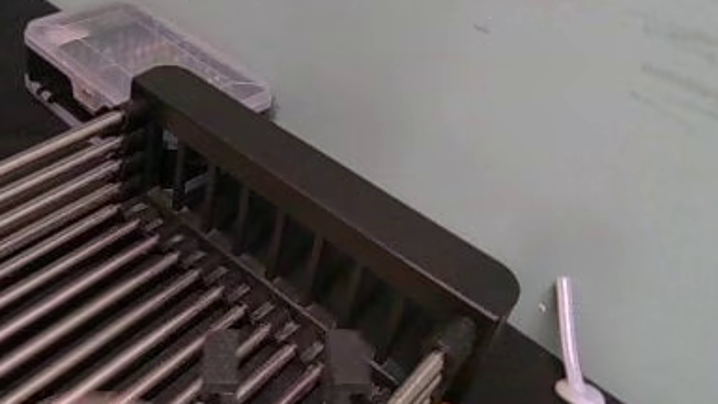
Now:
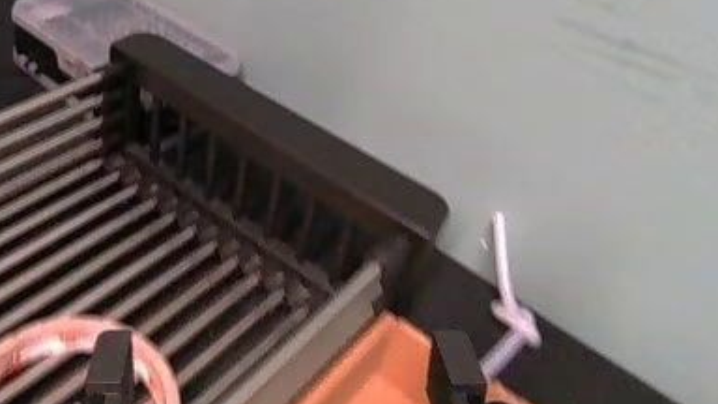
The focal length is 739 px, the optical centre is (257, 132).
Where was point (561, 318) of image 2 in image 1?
[637, 400]
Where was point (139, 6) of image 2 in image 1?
[162, 30]
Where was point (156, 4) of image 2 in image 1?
[180, 29]
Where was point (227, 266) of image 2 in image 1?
[258, 334]
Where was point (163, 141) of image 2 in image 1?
[188, 182]
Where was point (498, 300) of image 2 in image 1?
[564, 380]
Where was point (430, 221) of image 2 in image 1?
[500, 302]
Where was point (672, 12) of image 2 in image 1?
out of view
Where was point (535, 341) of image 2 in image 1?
out of view
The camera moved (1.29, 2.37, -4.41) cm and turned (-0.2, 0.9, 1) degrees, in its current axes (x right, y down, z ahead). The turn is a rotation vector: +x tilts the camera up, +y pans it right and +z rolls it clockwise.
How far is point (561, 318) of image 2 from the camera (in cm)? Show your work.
Same point in image 1: (637, 400)
Lens distortion: small
Corrected for the turn = (637, 400) rotated by (0.2, -0.9, -1) degrees = (627, 388)
Parallax in y = 388 - 318 = 70 px
Pixels from centre = 388 - 132 = 256 px
Depth = (focal length * move down - pixels from centre * move ahead) / parallax = (739 * 2.37 - 256 * (-4.41)) / 70 = (1751.43 - (-1128.96)) / 70 = 2880.39 / 70 = 41.1 cm
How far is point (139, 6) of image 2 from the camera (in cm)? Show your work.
Same point in image 1: (162, 30)
Lens distortion: small
Corrected for the turn = (162, 30) rotated by (0.2, -0.9, -1) degrees = (148, 29)
Parallax in y = 29 - 6 = 23 px
Pixels from centre = 29 - 132 = -103 px
Depth = (focal length * move down - pixels from centre * move ahead) / parallax = (739 * 2.37 - (-103) * (-4.41)) / 23 = (1751.43 - 454.23) / 23 = 1297.2 / 23 = 56.4 cm
